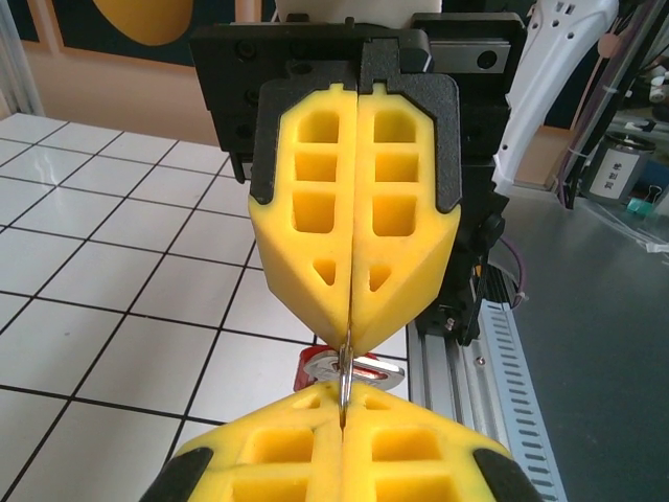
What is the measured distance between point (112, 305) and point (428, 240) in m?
0.432

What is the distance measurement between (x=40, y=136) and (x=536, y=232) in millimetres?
831

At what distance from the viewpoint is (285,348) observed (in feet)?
1.394

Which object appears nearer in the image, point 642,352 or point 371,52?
point 371,52

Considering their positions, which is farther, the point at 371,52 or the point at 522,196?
the point at 522,196

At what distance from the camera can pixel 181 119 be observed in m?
0.775

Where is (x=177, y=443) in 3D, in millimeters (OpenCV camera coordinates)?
(-128, 157, 338)

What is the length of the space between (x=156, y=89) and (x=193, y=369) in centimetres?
57.6

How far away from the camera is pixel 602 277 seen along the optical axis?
586 millimetres

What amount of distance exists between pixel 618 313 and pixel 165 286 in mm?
567

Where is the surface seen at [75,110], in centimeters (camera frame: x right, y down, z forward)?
(-49.4, -27.5, 78.7)

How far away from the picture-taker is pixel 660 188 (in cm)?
72.7

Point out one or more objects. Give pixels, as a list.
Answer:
- keyring (344, 368)
- flat silvery key (378, 370)

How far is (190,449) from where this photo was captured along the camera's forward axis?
6.4cm

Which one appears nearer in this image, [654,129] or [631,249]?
[631,249]

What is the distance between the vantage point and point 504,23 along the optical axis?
0.124 m

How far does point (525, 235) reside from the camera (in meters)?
0.644

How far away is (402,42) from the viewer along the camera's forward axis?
0.115 meters
